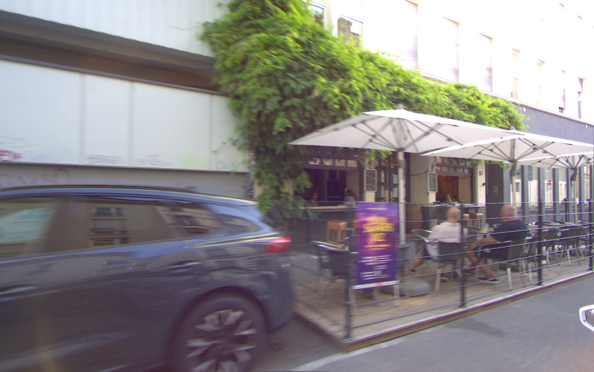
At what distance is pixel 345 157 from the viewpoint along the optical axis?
8651 millimetres

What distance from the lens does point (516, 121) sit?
10.6m

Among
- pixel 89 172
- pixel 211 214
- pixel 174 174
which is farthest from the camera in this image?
pixel 174 174

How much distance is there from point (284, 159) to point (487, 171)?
32.2 feet

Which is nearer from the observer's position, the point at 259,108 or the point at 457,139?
the point at 457,139

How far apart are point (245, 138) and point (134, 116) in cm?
221

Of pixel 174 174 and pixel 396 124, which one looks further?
pixel 174 174

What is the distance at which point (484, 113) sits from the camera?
8919 millimetres

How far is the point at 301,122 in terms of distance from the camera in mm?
5962

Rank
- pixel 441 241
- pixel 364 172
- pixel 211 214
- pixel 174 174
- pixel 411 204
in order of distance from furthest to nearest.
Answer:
pixel 411 204 → pixel 364 172 → pixel 174 174 → pixel 441 241 → pixel 211 214

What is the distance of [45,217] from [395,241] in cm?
814

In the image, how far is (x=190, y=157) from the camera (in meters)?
6.25

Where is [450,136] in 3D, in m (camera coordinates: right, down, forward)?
(2.62, -0.86, 5.28)

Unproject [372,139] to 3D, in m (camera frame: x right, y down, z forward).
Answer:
(1.30, -0.83, 5.39)

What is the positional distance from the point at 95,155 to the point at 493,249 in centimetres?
687

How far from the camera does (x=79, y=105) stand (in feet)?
17.6

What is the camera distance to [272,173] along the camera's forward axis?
7054mm

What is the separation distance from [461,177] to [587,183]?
10.6 m

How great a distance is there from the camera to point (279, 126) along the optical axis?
6.53 m

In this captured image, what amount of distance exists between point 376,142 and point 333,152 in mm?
2783

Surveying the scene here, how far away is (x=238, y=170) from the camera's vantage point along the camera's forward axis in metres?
6.90

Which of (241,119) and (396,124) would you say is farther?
(241,119)

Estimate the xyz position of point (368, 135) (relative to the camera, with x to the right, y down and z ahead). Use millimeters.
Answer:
(1233, -888, 5395)
